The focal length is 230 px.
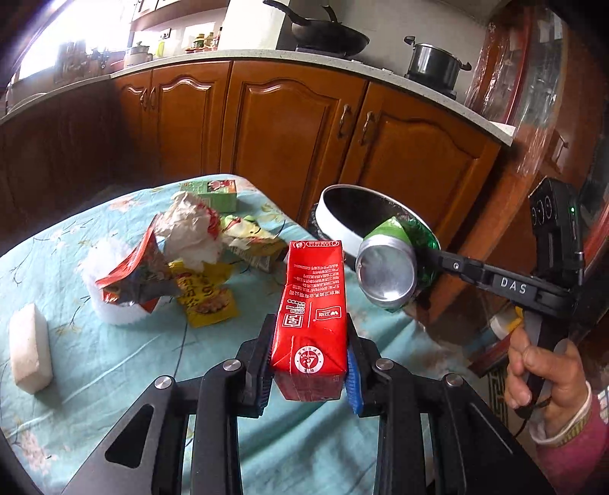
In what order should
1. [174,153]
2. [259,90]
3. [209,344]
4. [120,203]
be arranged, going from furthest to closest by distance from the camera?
[174,153] > [259,90] > [120,203] > [209,344]

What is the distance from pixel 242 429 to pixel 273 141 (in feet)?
2.325

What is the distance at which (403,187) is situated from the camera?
0.638 m

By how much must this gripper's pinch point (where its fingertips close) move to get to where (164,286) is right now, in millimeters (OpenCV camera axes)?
(-105, -10, 22)

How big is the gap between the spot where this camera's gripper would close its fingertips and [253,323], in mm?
108

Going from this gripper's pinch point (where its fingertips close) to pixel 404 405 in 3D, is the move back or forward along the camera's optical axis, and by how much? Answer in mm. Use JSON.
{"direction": "back", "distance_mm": 76}

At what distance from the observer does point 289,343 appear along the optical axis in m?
0.092

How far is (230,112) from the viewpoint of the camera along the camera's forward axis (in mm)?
650

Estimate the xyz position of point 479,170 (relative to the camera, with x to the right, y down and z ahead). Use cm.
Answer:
(48.7, -23.3, 53.4)

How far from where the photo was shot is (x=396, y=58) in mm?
797

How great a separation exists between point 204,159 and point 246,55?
397 mm

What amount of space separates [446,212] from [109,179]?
5.116 ft

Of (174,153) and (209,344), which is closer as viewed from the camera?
(209,344)

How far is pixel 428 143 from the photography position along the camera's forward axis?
21.81 inches

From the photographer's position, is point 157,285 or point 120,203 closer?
point 157,285

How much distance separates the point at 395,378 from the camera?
0.067 m

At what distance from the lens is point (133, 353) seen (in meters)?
0.164

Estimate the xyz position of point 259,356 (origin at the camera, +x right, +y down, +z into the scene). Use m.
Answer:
(-0.019, 0.040, 0.084)

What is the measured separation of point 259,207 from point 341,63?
0.461 metres

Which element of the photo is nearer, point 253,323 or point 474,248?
point 253,323

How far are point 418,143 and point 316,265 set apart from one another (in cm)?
61.2

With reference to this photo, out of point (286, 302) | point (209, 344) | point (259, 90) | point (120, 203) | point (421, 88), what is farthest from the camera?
point (259, 90)

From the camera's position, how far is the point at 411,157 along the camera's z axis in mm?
590

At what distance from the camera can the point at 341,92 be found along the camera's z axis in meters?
0.548

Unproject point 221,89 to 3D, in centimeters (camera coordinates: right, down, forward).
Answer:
(-28.4, -52.4, 61.4)

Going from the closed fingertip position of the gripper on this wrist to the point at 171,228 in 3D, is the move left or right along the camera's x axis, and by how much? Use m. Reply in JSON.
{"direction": "left", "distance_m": 0.091}

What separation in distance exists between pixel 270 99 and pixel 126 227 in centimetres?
55.0
